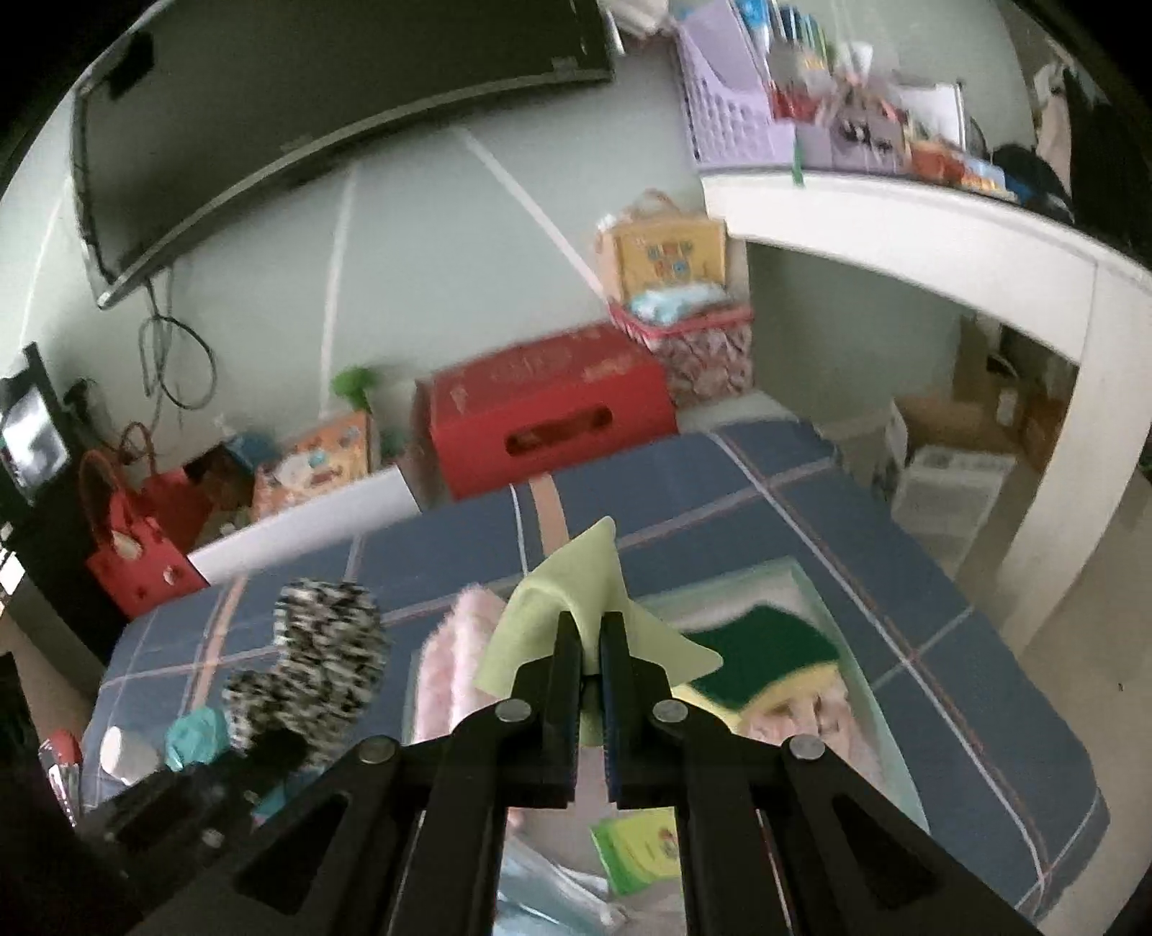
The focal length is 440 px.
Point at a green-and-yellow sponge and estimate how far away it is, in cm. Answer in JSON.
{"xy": [764, 649], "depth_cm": 23.0}
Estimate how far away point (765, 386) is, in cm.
96.3
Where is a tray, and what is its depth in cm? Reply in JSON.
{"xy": [852, 673], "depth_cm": 22.8}
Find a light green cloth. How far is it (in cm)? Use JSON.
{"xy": [543, 595], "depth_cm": 12.2}
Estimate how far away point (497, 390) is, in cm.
61.0
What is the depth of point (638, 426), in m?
0.611
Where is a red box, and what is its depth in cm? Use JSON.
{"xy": [548, 411], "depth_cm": 58.0}
